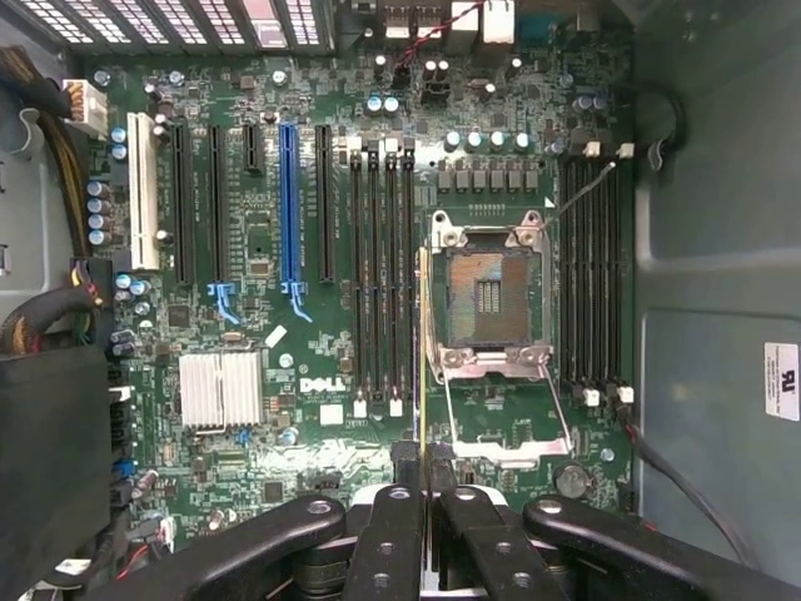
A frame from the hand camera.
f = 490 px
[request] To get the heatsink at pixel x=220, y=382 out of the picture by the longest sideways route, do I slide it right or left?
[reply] right
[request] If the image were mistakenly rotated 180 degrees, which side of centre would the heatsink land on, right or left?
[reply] right
